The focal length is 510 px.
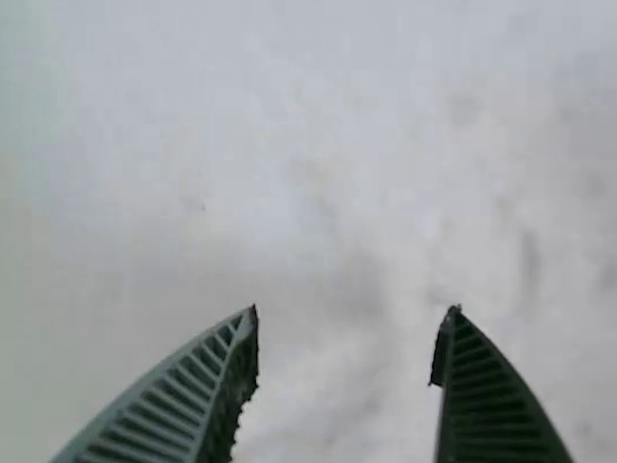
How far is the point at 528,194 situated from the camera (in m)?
0.139

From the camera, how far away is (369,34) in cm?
13.6

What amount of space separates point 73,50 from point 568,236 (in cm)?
14.2

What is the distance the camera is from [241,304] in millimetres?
145

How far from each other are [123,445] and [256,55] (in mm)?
99

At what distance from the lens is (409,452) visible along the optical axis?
147mm

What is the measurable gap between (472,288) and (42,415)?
12.9cm

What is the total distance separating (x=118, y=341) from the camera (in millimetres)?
147

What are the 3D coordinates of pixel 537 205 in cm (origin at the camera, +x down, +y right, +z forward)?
(-0.7, 6.0, 14.0)

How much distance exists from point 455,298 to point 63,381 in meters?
0.115

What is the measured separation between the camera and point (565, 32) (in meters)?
0.135

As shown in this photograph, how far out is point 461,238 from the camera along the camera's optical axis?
14.1 cm

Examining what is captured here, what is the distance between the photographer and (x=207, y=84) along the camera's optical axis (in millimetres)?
139

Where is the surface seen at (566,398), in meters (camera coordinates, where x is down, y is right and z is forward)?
(0.046, 0.071, 0.145)

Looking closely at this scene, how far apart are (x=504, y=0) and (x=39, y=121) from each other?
0.418ft

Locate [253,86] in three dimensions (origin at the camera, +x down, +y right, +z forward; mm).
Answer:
(-39, -15, 138)

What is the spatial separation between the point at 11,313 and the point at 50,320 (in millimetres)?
12

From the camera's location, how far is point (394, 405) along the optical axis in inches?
5.75
